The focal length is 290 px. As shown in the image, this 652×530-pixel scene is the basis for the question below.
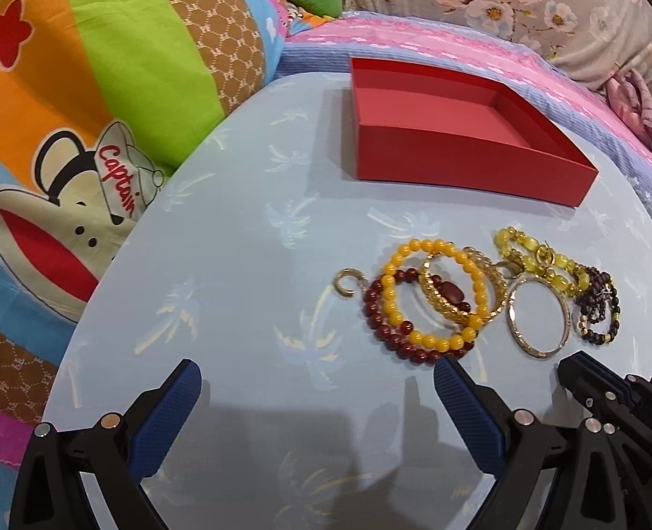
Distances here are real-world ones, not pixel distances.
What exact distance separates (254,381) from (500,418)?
4.40 inches

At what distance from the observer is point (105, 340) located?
140 millimetres

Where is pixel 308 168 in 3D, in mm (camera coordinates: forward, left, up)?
(232, 14, 81)

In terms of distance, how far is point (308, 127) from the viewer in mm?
278

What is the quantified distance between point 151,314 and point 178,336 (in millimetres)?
28

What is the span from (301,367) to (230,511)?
0.084 metres

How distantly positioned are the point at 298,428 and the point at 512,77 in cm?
70.4

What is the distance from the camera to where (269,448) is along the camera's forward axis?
0.112 m

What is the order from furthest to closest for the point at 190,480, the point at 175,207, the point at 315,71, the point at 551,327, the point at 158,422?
the point at 315,71, the point at 175,207, the point at 551,327, the point at 190,480, the point at 158,422

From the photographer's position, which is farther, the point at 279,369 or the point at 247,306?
the point at 247,306

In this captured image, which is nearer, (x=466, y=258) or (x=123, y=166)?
(x=466, y=258)

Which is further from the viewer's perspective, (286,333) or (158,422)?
(286,333)

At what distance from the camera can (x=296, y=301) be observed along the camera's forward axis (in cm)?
15.9

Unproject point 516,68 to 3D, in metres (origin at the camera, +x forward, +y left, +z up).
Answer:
(0.505, -0.517, 0.533)

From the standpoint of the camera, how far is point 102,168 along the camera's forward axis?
205mm

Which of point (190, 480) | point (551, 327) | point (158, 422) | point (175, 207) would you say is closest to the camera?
point (158, 422)

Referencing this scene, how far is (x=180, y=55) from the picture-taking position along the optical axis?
0.223 meters

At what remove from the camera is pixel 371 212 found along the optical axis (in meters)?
0.200

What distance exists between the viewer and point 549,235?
188 millimetres

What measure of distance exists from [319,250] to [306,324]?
0.051 metres

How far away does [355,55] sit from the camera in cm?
42.8

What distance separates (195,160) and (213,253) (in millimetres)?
131

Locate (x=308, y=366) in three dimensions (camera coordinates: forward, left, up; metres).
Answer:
(0.137, 0.008, -0.051)
